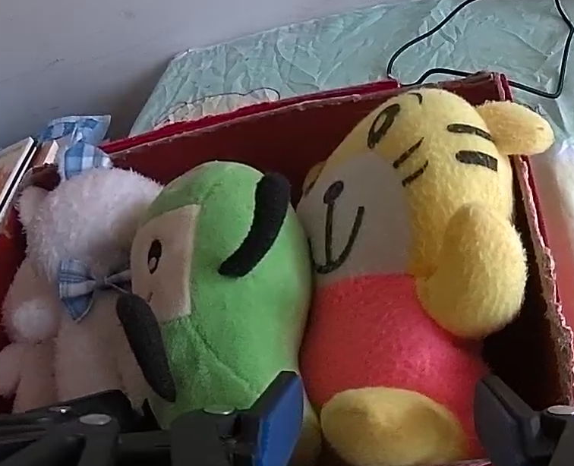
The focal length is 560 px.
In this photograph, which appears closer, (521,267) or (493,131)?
(521,267)

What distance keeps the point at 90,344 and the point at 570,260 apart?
0.908 feet

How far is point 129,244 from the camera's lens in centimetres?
25.0

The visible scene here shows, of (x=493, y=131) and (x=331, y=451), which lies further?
(x=493, y=131)

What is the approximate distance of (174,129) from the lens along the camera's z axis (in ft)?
1.05

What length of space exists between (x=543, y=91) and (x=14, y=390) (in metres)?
0.45

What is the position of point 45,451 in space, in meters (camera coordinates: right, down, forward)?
(-0.041, 0.034, 0.082)

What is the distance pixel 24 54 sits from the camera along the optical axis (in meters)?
0.73

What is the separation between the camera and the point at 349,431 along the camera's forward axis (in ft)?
0.53

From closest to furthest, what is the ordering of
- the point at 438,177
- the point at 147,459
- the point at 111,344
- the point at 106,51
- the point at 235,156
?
the point at 147,459
the point at 438,177
the point at 111,344
the point at 235,156
the point at 106,51

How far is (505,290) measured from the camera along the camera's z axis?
0.564 ft

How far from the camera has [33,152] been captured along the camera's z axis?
2.180ft

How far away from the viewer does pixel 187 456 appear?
8.0cm

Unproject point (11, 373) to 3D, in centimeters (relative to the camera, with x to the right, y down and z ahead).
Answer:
(-15.5, 7.4, 28.1)

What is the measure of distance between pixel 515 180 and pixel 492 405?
0.421 feet

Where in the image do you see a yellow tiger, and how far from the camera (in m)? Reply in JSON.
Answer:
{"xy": [427, 248], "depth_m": 0.194}

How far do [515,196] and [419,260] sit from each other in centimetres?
5.0

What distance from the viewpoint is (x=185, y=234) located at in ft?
0.68
